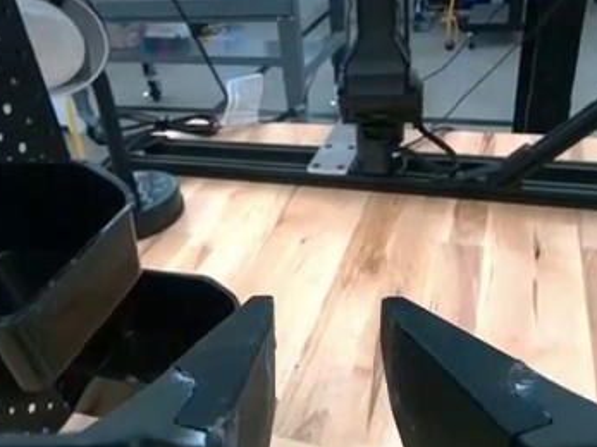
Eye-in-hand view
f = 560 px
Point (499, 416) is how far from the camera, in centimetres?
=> 6.3
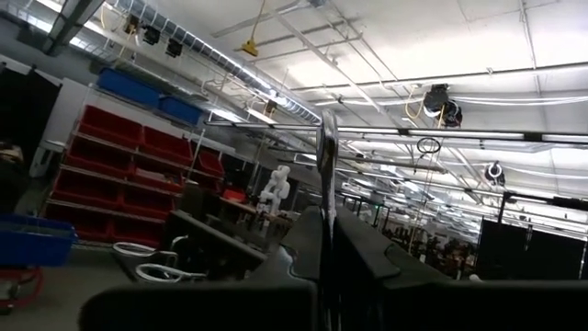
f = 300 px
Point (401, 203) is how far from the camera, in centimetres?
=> 547.7
